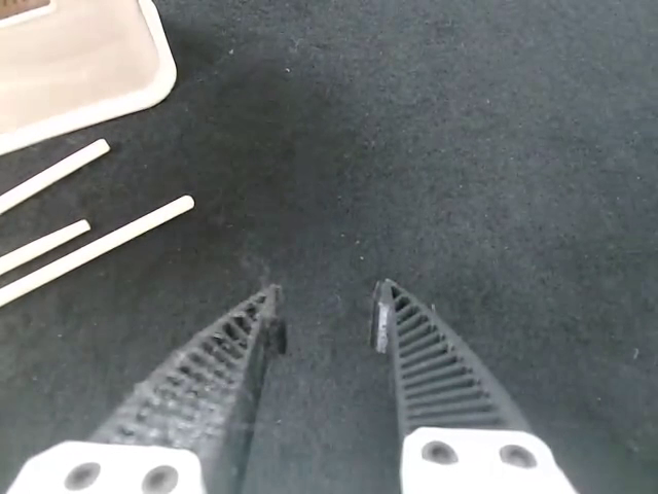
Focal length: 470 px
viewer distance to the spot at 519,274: 7 inches
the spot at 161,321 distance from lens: 7 inches
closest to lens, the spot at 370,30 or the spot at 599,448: the spot at 599,448
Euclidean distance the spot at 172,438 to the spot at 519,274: 6 inches
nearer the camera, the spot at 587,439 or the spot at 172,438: the spot at 172,438
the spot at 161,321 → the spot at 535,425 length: 5 inches
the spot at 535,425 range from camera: 6 inches
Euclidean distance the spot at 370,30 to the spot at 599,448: 8 inches
